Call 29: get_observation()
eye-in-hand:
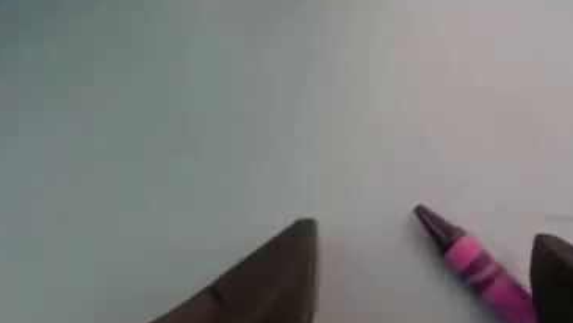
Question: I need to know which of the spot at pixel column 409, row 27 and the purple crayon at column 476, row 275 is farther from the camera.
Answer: the spot at pixel column 409, row 27

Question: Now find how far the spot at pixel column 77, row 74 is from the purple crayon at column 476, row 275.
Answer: around 0.099 meters

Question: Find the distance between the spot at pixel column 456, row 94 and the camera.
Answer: around 0.129 meters

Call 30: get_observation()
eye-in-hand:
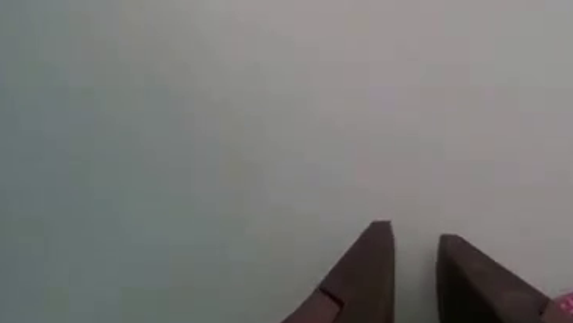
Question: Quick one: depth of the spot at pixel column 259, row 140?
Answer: around 0.102 meters

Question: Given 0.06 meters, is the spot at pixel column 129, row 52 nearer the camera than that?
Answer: no

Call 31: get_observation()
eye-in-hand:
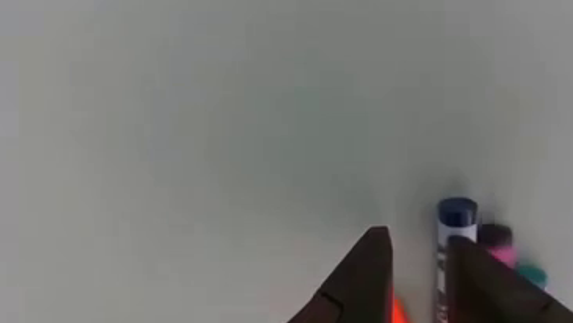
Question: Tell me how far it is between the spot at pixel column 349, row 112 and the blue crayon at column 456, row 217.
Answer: around 0.033 meters

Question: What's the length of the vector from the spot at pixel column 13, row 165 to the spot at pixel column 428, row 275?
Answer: around 0.097 meters

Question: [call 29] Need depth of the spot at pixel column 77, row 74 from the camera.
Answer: around 0.126 meters

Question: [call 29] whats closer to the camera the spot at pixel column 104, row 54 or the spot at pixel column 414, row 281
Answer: the spot at pixel column 414, row 281

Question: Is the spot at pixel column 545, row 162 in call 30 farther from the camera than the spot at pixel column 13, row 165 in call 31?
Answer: no

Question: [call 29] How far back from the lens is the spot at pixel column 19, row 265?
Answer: around 0.101 meters

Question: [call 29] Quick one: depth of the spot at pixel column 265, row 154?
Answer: around 0.116 meters

